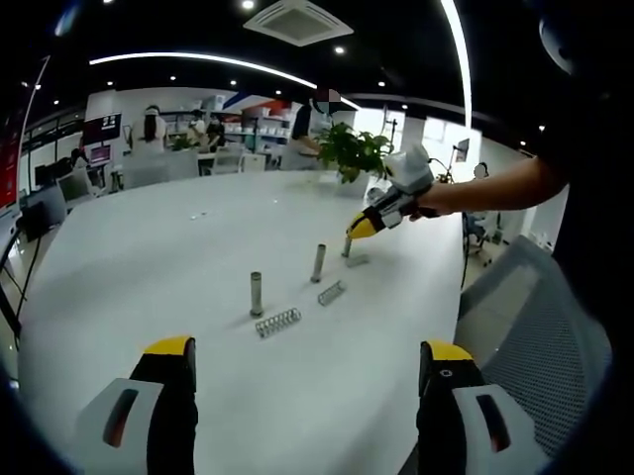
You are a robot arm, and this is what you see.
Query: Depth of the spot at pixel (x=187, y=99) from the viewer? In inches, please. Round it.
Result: about 134 in
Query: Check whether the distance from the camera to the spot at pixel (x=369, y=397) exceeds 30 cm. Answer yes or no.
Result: no
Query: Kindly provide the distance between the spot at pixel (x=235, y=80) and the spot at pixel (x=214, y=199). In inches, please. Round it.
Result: about 213 in
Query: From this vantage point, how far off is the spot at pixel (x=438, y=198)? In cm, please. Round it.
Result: about 30 cm
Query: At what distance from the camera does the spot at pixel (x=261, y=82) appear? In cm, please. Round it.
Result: about 420 cm
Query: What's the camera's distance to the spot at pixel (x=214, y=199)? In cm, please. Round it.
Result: about 63 cm
